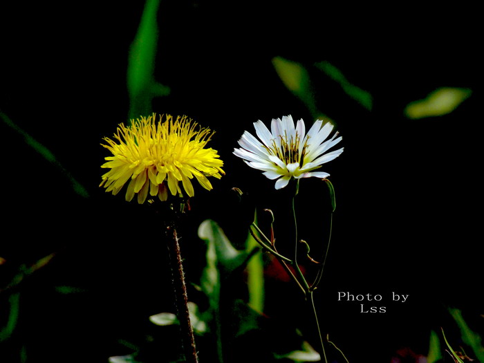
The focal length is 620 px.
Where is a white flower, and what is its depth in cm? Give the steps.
Pixel: (289, 149)
Edge pixels: (234, 151), (343, 148)
Size in pixels = sqrt((343 - 234)^2 + (151 - 148)^2) = 109 px
True size ≈ 3.2 cm
Distance from the camera = focal length * true size / size in pixels = 620 * 3.2 / 109 = 18.2 cm
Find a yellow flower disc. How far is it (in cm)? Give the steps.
Pixel: (159, 157)
Edge pixels: (101, 166), (216, 152)
Size in pixels = sqrt((216 - 101)^2 + (166 - 152)^2) = 116 px
True size ≈ 3.3 cm
Distance from the camera = focal length * true size / size in pixels = 620 * 3.3 / 116 = 17.6 cm
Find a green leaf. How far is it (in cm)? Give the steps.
Pixel: (438, 103)
Edge pixels: (405, 114), (471, 91)
Size in pixels = sqrt((471 - 405)^2 + (114 - 91)^2) = 70 px
True size ≈ 2.8 cm
Distance from the camera = focal length * true size / size in pixels = 620 * 2.8 / 70 = 24.8 cm
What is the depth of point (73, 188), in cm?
25.6
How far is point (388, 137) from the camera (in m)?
0.251
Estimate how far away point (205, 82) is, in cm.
26.8
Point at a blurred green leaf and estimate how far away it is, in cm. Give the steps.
Pixel: (255, 275)
Edge pixels: (255, 216), (257, 310)
Size in pixels = sqrt((257 - 255)^2 + (310 - 216)^2) = 94 px
True size ≈ 3.6 cm
Distance from the camera = focal length * true size / size in pixels = 620 * 3.6 / 94 = 23.7 cm
